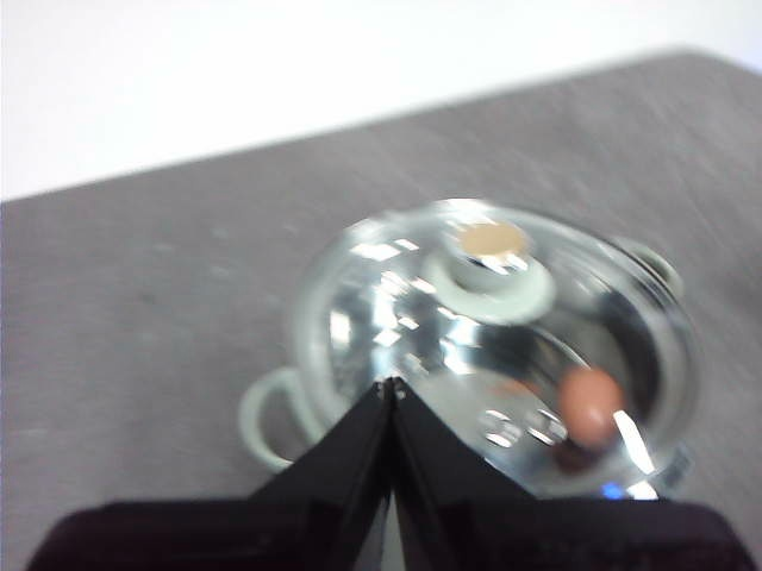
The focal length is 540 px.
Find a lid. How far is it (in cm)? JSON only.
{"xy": [538, 338], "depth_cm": 40.0}
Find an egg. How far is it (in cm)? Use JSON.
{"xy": [591, 395], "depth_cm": 34.0}
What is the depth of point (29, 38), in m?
0.623
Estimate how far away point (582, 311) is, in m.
0.383
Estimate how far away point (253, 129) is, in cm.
80.2
